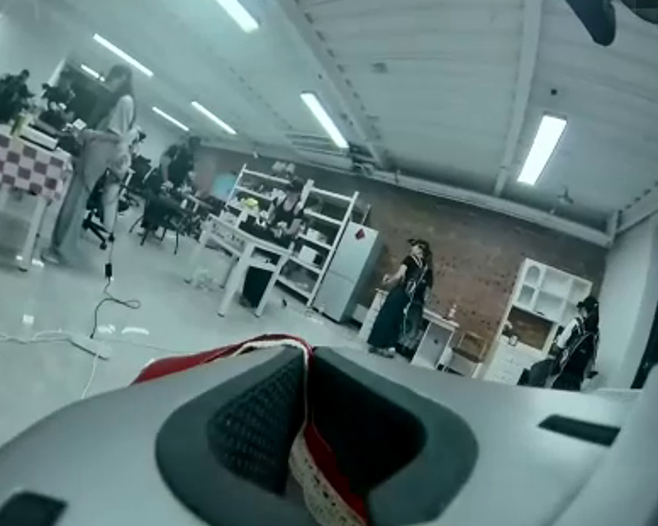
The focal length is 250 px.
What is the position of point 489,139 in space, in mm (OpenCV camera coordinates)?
(2011, -1436, 2662)

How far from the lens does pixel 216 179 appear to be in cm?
495.0

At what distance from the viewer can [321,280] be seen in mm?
4103

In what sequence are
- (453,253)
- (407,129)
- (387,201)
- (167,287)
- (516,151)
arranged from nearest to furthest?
(167,287) → (516,151) → (407,129) → (453,253) → (387,201)

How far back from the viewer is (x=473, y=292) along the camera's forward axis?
3661 mm

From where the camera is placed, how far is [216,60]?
281.9cm

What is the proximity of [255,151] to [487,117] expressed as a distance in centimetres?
435.2

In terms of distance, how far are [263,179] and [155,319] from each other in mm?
3947

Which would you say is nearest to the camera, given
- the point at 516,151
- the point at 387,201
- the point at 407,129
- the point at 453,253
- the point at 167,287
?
the point at 167,287

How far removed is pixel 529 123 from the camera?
2053 mm

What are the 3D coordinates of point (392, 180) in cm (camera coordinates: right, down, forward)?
(113.3, -141.6, 426.4)

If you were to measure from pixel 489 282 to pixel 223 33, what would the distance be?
16.607 ft

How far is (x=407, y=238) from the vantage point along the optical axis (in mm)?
4205

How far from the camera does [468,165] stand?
3.440 meters

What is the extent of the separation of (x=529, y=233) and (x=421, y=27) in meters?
3.292

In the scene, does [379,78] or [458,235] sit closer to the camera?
[379,78]

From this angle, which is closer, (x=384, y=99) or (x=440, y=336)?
(x=384, y=99)

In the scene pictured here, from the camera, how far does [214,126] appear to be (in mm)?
4540

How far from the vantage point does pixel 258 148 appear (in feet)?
16.305

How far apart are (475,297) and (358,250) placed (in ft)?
6.292

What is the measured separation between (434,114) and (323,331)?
3025mm

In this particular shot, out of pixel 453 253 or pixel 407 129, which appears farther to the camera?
pixel 453 253

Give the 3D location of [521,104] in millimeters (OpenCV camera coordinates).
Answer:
(1706, -1286, 1675)
